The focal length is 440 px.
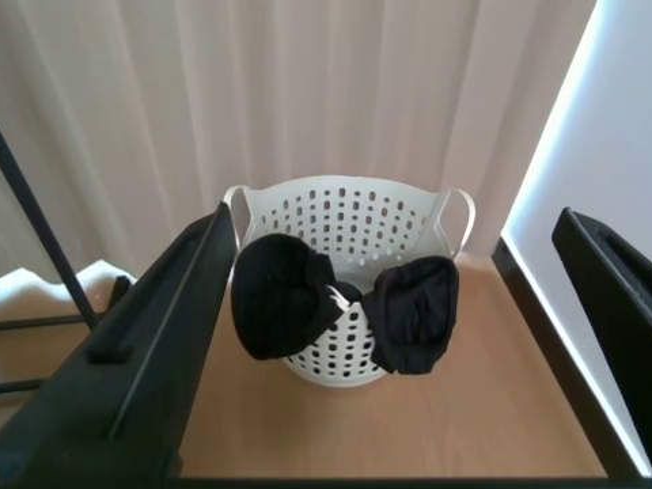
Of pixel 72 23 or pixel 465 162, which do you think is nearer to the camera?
pixel 72 23

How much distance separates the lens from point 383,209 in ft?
3.33

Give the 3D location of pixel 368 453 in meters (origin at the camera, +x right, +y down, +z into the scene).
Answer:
(0.085, 0.410, 0.856)

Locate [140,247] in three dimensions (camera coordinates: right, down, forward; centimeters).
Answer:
(-44.2, 0.8, 109.3)

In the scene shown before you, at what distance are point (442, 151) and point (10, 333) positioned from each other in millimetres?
1069

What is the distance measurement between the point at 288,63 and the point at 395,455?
778 mm

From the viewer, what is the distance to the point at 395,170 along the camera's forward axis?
3.344 feet

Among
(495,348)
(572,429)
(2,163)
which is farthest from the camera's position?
(495,348)

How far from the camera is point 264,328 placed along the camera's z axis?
0.69 metres

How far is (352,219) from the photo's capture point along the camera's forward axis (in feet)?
3.46

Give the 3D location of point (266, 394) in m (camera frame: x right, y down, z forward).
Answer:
(-0.124, 0.319, 0.945)

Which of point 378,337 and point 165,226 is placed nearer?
point 378,337

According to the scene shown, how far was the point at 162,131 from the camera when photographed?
3.006 ft

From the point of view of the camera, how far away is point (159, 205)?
106.8cm

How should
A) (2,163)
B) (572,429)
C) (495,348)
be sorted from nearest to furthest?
(2,163) < (572,429) < (495,348)

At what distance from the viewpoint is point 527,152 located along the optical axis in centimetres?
100.8

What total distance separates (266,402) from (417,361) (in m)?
0.37

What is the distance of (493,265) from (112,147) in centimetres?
100.4

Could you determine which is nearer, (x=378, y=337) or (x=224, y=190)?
(x=378, y=337)

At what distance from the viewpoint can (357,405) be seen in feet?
3.04

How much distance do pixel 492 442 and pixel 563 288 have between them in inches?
14.79

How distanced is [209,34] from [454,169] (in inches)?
23.47

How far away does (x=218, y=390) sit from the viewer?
0.95 metres
